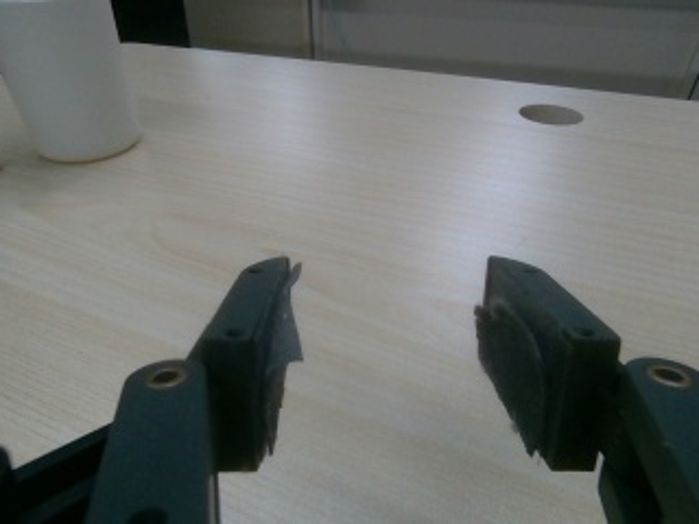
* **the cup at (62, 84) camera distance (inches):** 11
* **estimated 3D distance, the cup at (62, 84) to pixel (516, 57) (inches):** 61
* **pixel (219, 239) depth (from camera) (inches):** 10
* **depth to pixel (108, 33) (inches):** 11
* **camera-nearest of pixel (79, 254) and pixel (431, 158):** pixel (79, 254)
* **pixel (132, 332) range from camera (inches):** 7
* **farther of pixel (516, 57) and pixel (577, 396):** pixel (516, 57)
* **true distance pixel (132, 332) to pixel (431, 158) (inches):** 9
